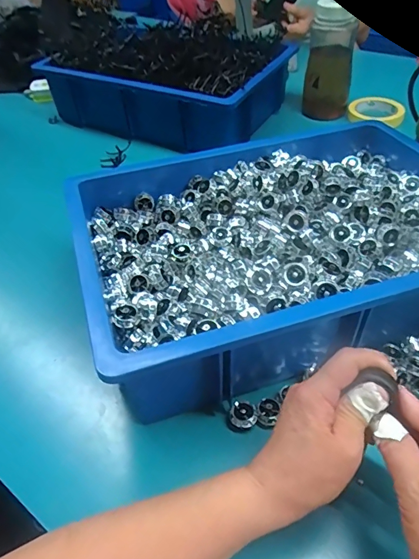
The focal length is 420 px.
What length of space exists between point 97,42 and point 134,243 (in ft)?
1.945

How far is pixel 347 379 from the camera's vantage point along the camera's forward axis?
303mm

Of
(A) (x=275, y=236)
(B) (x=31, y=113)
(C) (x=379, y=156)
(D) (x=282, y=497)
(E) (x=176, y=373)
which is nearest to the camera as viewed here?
(D) (x=282, y=497)

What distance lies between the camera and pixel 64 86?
34.06 inches

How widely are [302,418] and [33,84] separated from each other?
3.374ft

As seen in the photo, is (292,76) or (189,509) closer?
(189,509)

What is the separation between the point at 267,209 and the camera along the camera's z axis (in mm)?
498

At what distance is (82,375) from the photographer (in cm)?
43.7

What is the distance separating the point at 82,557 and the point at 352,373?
211 mm

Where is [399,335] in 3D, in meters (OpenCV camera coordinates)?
(0.194, 0.057, 0.433)

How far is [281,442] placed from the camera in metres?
0.288

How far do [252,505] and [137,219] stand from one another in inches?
13.85

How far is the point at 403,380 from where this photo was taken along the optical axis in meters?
0.404

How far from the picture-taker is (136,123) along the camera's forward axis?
32.51 inches

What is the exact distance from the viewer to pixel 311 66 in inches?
34.08

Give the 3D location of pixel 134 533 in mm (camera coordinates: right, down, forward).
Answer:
(-47, 161, 269)

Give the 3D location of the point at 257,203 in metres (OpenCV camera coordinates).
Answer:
(0.057, -0.090, 0.507)

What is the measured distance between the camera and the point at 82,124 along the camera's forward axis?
2.956 feet

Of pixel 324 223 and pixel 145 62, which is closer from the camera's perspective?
pixel 324 223

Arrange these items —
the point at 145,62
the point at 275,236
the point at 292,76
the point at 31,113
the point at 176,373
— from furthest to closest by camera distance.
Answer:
the point at 292,76
the point at 31,113
the point at 145,62
the point at 275,236
the point at 176,373

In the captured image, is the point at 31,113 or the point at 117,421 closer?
the point at 117,421

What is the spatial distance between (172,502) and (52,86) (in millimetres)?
875

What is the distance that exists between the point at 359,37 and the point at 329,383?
1.450 meters
